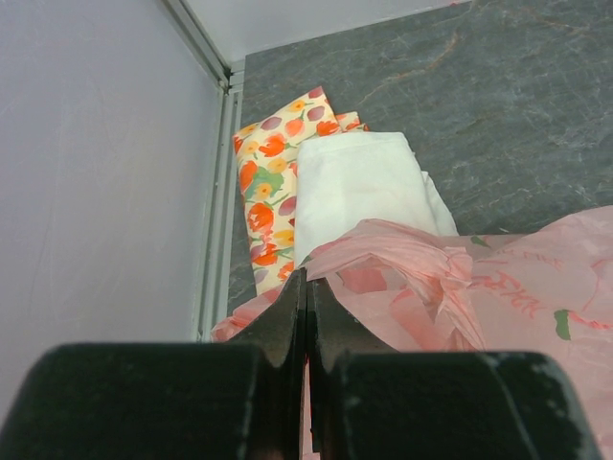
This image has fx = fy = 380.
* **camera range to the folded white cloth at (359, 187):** 44 centimetres
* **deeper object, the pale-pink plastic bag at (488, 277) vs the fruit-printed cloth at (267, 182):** the fruit-printed cloth
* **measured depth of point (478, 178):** 46 centimetres
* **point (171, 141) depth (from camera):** 55 centimetres
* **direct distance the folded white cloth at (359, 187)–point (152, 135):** 29 centimetres
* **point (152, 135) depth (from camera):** 51 centimetres
